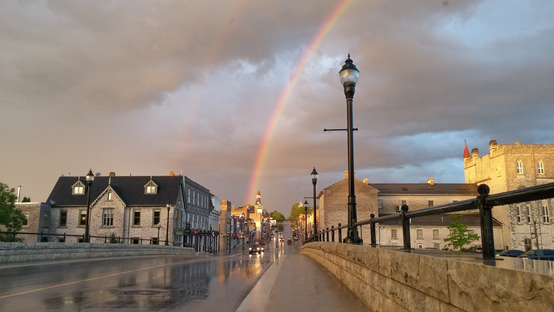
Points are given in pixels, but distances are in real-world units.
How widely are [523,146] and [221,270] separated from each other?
241 feet

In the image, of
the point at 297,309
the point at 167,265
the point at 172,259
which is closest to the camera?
the point at 297,309

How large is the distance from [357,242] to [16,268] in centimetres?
1251

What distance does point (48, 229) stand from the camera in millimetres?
51906

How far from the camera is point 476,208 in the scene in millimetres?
4105

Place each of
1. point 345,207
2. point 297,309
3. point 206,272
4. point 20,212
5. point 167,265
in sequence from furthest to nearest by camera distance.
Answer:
point 345,207, point 20,212, point 167,265, point 206,272, point 297,309

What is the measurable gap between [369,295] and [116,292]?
19.3 ft

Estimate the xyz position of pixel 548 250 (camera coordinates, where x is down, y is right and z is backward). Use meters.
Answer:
(1.28, 3.69, -5.12)

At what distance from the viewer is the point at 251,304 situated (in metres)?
7.30

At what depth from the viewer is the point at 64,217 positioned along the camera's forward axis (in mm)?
52250

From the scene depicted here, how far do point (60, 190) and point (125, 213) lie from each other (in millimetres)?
11770

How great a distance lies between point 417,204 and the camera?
261ft

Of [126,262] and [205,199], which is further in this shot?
[205,199]

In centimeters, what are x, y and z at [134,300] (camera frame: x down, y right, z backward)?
(307, -303, -802)

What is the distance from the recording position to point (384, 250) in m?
6.07

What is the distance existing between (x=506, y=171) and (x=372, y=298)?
75.0m

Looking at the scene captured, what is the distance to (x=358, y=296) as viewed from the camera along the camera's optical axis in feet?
26.6

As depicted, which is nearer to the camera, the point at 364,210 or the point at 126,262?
the point at 126,262

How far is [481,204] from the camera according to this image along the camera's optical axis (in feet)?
13.0

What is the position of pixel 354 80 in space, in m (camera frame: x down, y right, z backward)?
(-2.35, 2.42, -11.77)

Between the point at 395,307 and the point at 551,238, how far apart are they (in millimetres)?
2281

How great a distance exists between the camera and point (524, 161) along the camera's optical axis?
68.6 metres

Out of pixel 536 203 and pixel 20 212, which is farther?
pixel 20 212
